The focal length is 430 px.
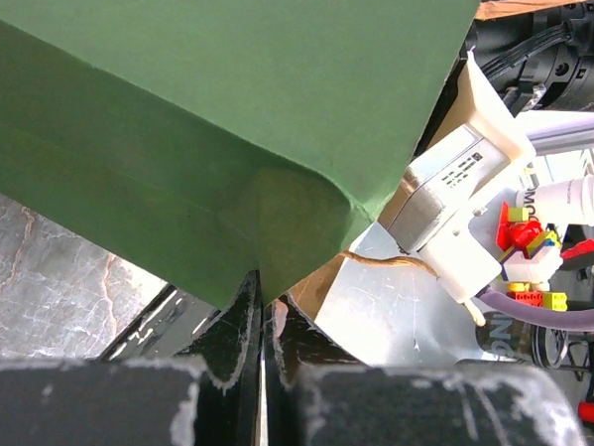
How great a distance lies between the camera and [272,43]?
10.1cm

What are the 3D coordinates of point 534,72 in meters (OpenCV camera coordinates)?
(0.110, -0.071, 0.207)

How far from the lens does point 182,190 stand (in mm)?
116

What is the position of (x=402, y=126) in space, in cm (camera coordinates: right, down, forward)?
(2.3, -2.1, 9.4)

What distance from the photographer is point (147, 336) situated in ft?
1.085

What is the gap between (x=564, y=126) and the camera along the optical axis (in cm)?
76.7

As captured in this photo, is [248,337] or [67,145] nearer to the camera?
[248,337]

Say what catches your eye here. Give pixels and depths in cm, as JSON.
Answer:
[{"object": "bag", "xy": [170, 114], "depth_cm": 9.6}]

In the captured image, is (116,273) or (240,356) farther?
(116,273)

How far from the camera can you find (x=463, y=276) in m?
0.185

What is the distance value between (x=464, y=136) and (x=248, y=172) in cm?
10.7

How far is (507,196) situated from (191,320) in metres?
0.667

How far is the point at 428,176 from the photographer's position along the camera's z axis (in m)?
0.166

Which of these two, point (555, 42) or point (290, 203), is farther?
point (555, 42)

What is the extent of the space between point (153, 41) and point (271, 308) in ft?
0.232

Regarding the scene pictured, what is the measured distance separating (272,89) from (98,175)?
0.068m

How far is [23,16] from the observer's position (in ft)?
0.326

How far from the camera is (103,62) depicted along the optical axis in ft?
0.318
